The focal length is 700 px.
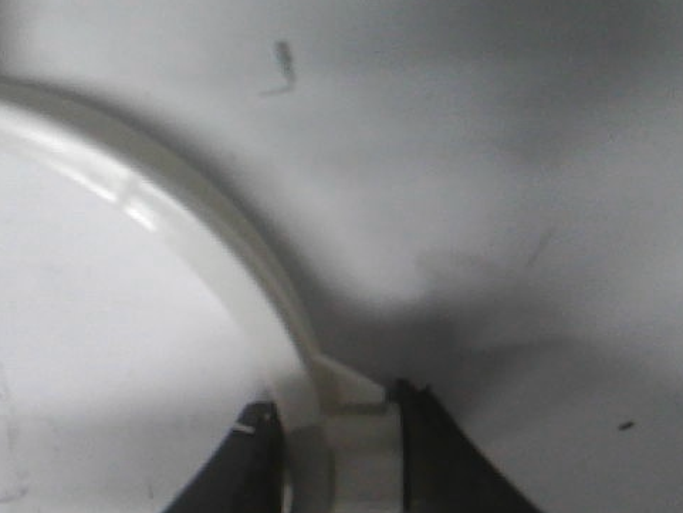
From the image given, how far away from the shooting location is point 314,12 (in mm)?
111

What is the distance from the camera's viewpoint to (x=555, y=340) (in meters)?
0.125

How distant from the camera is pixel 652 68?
11.4cm

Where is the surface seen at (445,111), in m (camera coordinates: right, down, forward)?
(0.017, -0.024, 0.115)

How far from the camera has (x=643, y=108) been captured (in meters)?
0.116

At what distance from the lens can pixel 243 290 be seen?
10.5 centimetres

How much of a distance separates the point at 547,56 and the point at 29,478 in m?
0.119

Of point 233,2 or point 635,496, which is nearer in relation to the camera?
point 233,2

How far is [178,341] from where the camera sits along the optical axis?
4.85 inches

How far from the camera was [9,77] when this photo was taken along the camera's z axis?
11.3 cm

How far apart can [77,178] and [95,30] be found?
2.6cm

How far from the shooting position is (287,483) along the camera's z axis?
111 millimetres

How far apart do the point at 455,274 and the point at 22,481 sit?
3.51 inches

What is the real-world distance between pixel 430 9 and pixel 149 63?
4.6 centimetres

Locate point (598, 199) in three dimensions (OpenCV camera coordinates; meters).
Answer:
(0.043, -0.010, 0.119)

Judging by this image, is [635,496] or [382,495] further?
[635,496]

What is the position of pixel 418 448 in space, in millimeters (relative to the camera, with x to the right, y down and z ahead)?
(11, 26, 96)

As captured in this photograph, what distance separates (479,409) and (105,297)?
69 mm

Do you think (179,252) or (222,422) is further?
(222,422)

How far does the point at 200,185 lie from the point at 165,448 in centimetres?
5.2

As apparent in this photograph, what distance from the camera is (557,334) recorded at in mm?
125
